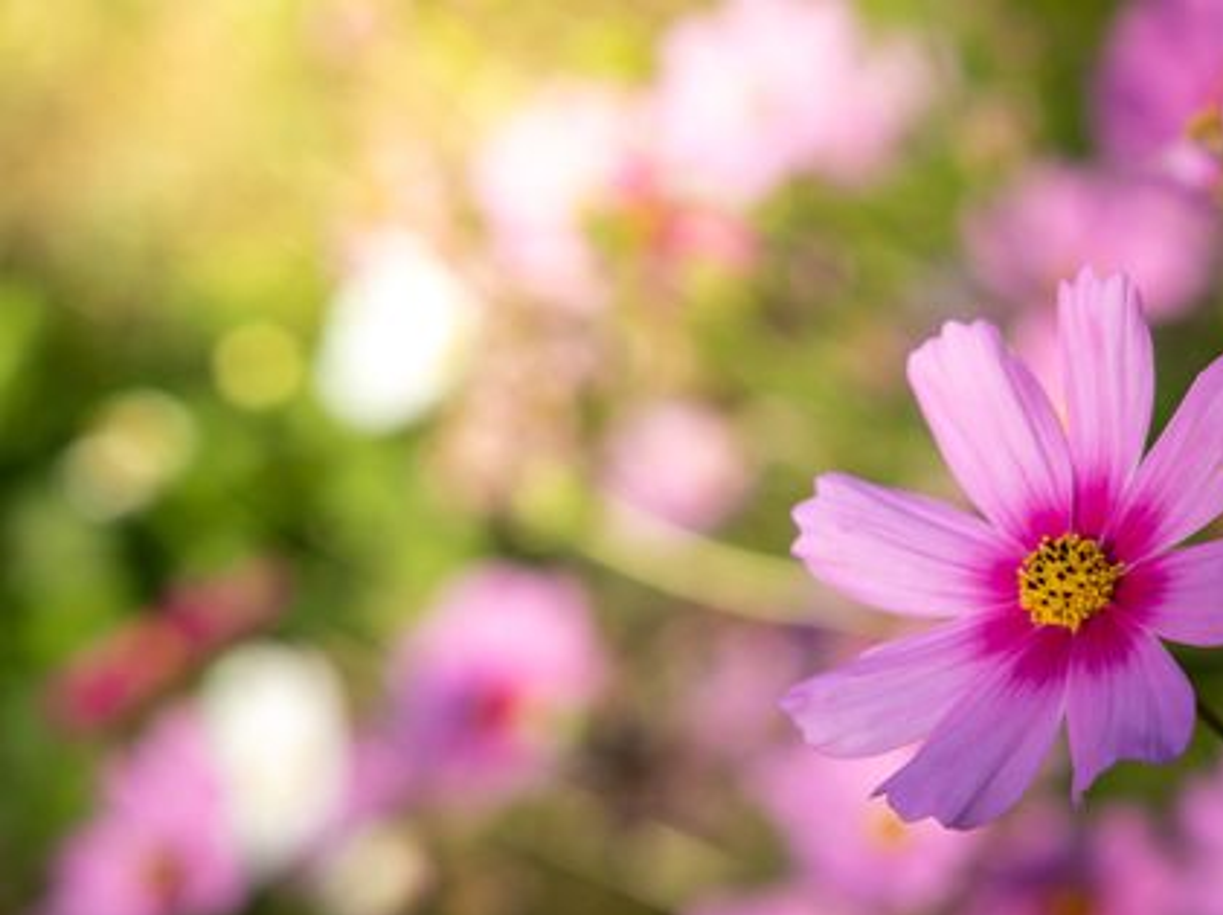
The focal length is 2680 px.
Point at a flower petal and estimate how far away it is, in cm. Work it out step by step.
Pixel: (1105, 390)
Edges: (1099, 530), (1108, 277)
Size in the image = sqrt((1108 - 1099)^2 + (530 - 277)^2) = 253 px
Actual size: about 3.2 cm
Depth = focal length * actual size / size in the image = 2680 * 3.2 / 253 = 33.9 cm
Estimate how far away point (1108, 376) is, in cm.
33.3
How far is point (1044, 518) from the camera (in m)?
0.349
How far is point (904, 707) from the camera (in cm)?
33.0
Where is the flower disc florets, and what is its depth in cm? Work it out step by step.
Pixel: (1067, 582)
Edges: (1021, 599), (1116, 564)
Size in the image = sqrt((1116 - 1021)^2 + (599 - 564)^2) = 101 px
Actual size: about 1.3 cm
Depth = focal length * actual size / size in the image = 2680 * 1.3 / 101 = 34.5 cm
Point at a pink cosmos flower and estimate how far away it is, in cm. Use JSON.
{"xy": [1041, 564], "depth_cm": 35.2}
